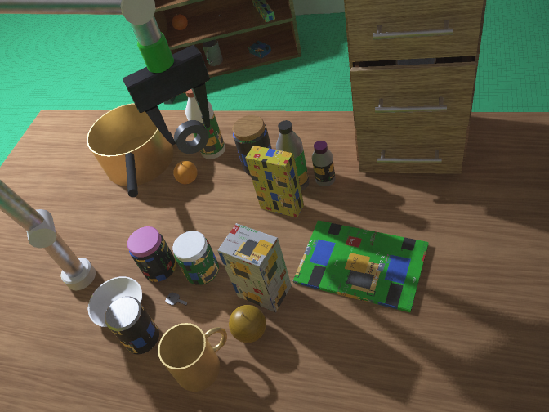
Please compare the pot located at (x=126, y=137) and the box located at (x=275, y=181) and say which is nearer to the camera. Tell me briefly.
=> Going with the box.
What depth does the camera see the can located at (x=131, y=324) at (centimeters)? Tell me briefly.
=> Around 97.7 cm.
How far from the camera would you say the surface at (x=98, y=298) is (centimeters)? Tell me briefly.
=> It's 114.2 cm away.
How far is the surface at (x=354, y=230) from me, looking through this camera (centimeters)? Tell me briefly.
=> Its depth is about 114.9 cm.
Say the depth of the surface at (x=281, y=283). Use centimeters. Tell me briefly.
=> It's roughly 104.6 cm from the lens.
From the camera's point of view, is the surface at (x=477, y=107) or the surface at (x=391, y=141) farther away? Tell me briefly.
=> The surface at (x=477, y=107) is more distant.
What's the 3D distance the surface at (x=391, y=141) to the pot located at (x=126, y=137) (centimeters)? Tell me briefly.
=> roughly 74.7 cm
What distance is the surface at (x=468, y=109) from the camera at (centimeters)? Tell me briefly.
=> Roughly 104.2 cm.
